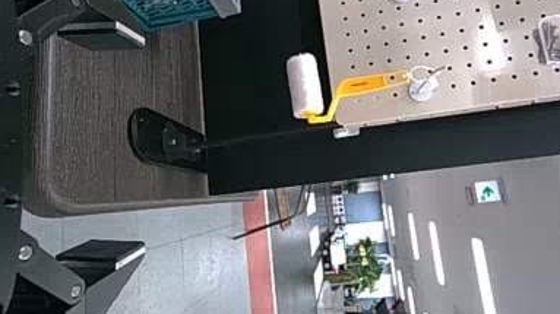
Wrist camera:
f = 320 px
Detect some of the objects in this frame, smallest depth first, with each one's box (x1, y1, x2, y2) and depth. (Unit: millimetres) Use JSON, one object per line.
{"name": "yellow paint roller", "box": [287, 54, 411, 124], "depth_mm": 421}
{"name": "white hook", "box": [408, 66, 446, 102], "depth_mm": 483}
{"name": "green exit sign", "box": [474, 180, 503, 204], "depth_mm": 3022}

